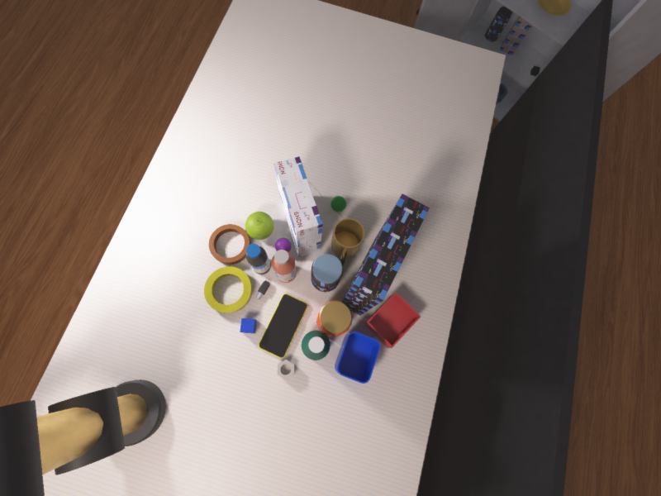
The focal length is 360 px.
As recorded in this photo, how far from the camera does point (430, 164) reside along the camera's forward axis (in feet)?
3.353

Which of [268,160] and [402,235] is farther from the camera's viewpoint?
[268,160]

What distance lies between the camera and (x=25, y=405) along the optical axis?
420mm

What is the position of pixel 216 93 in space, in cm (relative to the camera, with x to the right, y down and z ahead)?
(-33.4, -45.2, 104.5)

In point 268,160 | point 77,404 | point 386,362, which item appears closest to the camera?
point 77,404

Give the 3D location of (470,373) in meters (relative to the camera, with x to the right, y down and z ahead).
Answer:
(0.400, 0.357, 1.023)

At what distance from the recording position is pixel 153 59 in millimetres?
2081

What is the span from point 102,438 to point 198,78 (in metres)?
0.937

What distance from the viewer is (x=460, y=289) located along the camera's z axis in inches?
51.03

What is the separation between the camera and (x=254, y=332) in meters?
0.856

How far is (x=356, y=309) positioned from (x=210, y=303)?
1.146 feet

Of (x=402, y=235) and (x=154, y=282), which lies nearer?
(x=402, y=235)

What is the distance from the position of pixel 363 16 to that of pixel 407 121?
15.80 inches

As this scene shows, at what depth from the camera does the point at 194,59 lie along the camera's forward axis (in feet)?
6.879

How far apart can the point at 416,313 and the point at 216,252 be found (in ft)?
1.675

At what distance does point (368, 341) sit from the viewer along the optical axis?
2.863ft

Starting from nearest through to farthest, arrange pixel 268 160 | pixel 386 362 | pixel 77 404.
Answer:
pixel 77 404
pixel 386 362
pixel 268 160

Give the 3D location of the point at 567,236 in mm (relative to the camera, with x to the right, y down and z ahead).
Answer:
(512, -24, 774)

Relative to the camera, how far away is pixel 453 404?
42.16 inches

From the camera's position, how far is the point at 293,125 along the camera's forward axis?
103.1 centimetres

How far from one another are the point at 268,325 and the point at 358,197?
0.413m

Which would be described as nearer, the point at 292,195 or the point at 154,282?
the point at 292,195

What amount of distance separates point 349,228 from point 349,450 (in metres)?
0.519
